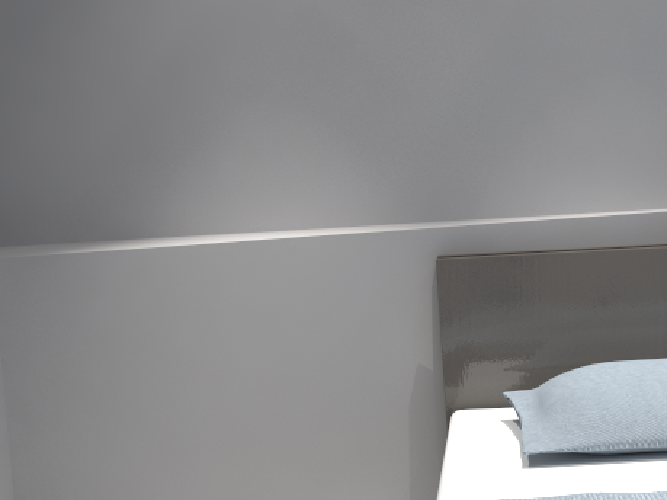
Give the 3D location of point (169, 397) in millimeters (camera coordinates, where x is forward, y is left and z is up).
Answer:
(3635, 457, -409)

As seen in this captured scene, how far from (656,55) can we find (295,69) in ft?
3.34

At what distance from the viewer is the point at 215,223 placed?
149 inches

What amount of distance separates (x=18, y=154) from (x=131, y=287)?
0.59 meters

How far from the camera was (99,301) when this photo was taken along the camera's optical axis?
360 centimetres

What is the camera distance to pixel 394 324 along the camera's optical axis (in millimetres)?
3595

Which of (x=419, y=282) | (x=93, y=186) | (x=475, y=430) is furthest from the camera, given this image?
(x=93, y=186)

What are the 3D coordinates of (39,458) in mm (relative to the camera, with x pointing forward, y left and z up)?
(3664, 820, -580)

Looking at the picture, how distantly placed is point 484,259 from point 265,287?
612 millimetres

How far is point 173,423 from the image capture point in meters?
3.64

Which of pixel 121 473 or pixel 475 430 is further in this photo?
pixel 121 473

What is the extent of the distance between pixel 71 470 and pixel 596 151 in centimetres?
172

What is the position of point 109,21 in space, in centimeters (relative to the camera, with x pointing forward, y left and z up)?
(374, 65, 67)

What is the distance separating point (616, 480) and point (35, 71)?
206 cm

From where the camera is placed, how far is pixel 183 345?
3.61m

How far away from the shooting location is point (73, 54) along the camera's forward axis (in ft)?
12.4

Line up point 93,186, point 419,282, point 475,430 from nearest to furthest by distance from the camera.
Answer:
point 475,430, point 419,282, point 93,186

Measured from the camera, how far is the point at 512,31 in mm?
3591

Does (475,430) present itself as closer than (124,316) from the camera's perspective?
Yes

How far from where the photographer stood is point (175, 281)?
11.8ft

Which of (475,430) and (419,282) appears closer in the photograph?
(475,430)

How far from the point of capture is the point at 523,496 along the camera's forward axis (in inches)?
108

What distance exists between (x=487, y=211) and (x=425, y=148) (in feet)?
0.83
